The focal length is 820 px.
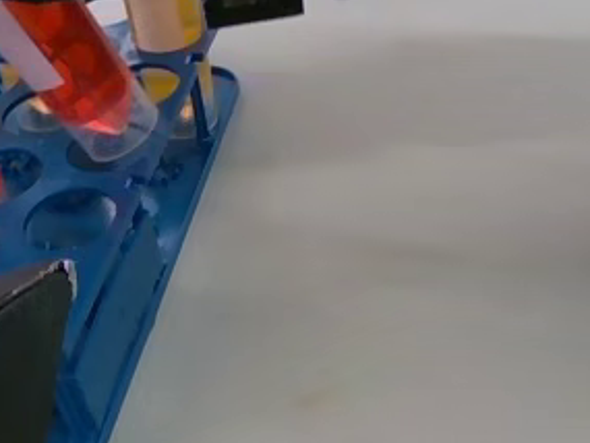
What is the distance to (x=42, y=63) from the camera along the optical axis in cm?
23.1

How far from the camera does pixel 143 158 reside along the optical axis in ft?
0.857

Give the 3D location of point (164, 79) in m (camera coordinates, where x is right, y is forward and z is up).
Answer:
(-0.048, 0.303, 0.052)

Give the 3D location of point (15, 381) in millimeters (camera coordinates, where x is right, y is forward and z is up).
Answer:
(-28, 81, -16)

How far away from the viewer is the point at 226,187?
1.089 feet

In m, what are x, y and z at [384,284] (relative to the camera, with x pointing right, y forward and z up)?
(0.031, 0.284, -0.022)

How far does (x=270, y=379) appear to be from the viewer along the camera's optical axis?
0.856 ft

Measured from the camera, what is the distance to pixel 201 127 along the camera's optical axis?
1.080 ft

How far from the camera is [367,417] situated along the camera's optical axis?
0.247 meters

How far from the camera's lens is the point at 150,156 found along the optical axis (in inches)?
10.37

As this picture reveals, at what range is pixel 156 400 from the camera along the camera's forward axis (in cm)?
26.0

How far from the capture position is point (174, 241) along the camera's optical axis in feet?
0.984
